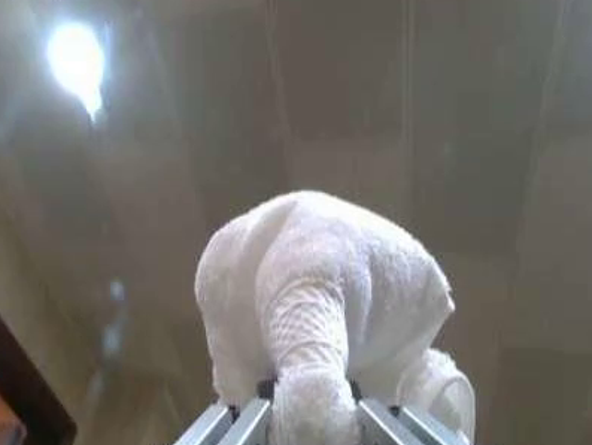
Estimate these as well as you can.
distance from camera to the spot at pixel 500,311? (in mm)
1381
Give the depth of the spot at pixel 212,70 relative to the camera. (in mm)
1115
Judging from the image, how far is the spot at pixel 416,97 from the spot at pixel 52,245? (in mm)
1190
